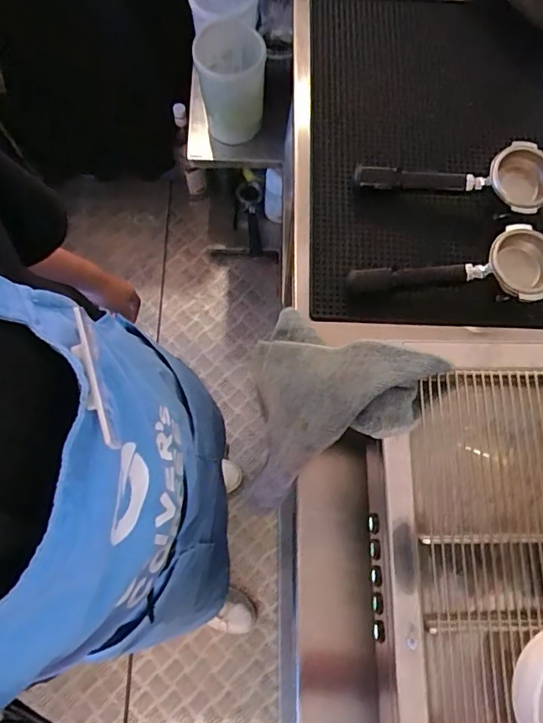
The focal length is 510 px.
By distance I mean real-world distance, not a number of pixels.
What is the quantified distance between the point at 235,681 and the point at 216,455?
836mm

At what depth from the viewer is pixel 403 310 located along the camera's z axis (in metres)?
0.543

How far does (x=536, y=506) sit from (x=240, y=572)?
100.3 cm

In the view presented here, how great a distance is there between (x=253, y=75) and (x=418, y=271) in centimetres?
63.7

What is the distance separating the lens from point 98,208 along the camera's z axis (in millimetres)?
1440

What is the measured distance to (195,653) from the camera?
4.057ft

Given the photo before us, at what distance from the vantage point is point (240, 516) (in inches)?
52.20

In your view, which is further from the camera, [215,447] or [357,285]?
[215,447]

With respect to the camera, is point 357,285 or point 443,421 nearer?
point 443,421

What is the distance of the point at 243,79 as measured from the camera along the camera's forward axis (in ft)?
3.117

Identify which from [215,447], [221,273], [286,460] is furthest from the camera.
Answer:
[221,273]

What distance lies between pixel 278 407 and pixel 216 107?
2.463ft

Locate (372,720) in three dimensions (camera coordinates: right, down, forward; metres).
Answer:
(0.114, 0.404, 0.587)

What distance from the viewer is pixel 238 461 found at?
4.372 feet

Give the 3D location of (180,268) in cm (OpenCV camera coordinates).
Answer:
(-26.3, -26.8, 148.3)

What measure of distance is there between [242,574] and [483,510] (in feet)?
3.230

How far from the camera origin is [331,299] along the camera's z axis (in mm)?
552

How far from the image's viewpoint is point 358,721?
1.930ft

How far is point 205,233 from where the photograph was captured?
4.876ft

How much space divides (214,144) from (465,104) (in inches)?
22.45

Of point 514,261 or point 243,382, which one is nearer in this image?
point 514,261

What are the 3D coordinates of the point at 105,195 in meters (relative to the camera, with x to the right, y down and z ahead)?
(-0.467, -0.467, 1.447)

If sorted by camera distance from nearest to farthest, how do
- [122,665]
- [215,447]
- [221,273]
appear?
[215,447] < [122,665] < [221,273]
